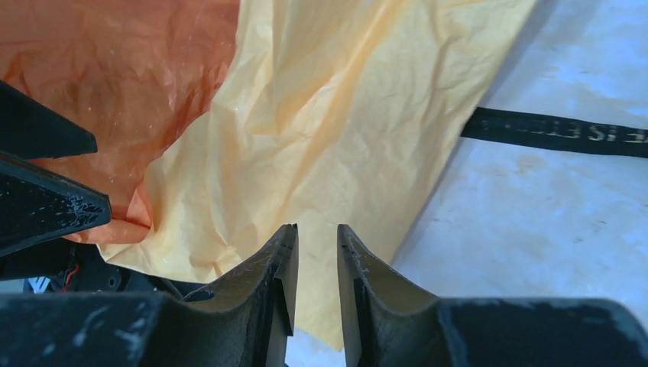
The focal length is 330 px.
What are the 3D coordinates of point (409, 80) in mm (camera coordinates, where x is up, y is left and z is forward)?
(63, -51, 197)

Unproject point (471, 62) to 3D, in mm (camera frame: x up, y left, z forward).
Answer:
(70, -83, 185)

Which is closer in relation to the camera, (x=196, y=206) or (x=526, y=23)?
(x=526, y=23)

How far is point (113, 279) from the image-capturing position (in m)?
0.33

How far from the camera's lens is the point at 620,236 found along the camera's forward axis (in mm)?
175

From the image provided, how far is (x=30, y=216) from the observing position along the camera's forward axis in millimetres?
132

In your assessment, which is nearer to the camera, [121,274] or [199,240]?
[199,240]

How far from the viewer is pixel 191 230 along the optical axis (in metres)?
0.26

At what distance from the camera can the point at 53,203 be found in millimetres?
135

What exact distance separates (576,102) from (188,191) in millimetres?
267

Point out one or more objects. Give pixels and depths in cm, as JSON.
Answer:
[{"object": "paper", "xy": [321, 130], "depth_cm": 22.8}]

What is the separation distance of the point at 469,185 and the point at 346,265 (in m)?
0.13

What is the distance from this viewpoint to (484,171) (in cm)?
20.6

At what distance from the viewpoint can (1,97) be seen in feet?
0.59

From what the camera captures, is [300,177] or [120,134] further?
[120,134]

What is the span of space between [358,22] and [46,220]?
0.641ft

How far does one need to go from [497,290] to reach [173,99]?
0.27m

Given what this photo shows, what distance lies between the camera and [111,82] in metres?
0.25
